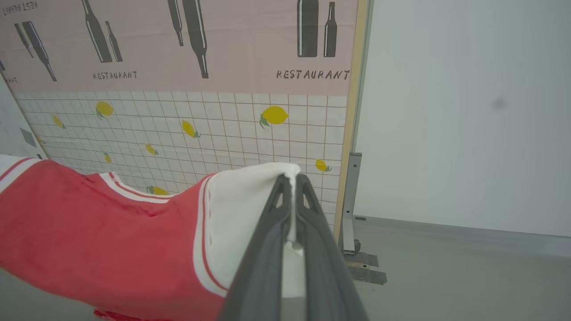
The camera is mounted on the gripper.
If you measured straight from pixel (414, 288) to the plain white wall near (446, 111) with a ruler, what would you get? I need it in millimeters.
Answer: Approx. 587 millimeters
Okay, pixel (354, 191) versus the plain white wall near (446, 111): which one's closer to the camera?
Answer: The plain white wall near (446, 111)
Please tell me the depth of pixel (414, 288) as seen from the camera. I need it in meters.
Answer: Approx. 0.73 meters
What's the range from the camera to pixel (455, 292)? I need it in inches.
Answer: Approx. 28 inches
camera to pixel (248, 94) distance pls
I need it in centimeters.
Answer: Approx. 59 centimeters
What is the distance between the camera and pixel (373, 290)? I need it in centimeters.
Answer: Approx. 73 centimeters
